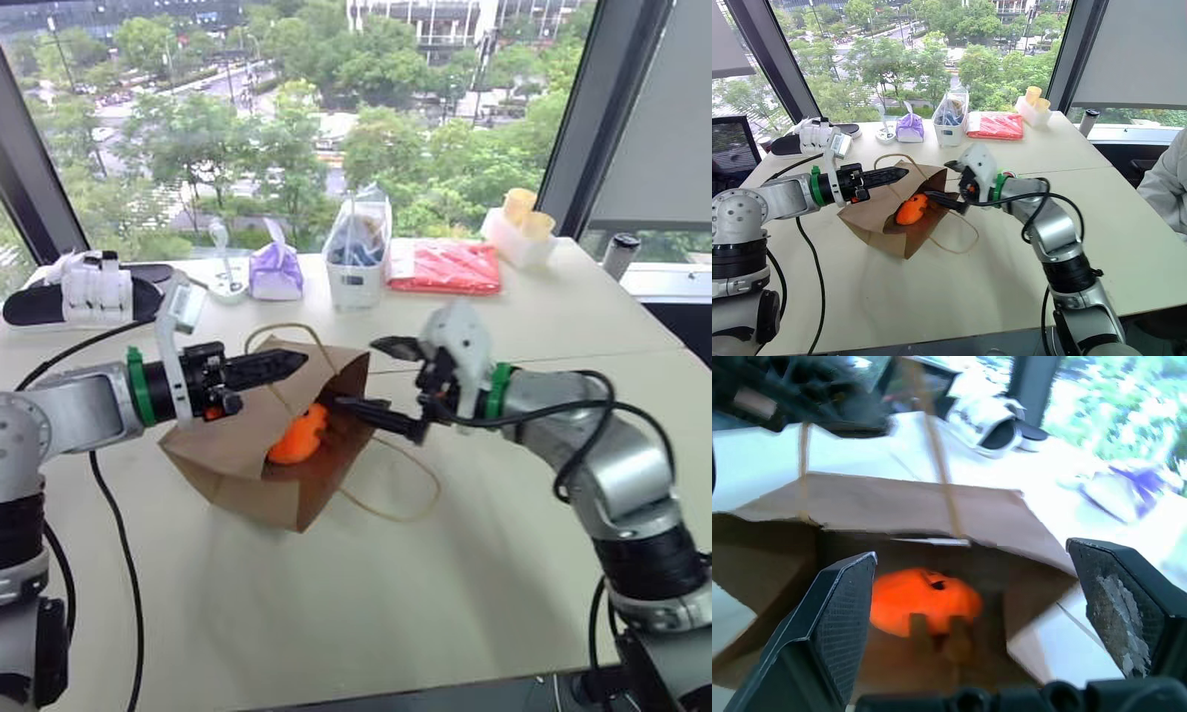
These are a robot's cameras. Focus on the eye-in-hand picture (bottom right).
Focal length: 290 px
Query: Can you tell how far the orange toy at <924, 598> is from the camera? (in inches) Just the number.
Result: 8.4
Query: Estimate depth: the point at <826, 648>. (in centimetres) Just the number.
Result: 6.4
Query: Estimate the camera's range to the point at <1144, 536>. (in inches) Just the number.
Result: 16.7
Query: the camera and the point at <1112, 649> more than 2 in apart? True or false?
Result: True
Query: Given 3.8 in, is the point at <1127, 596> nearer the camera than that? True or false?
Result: True
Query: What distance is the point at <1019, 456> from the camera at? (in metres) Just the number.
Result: 0.593
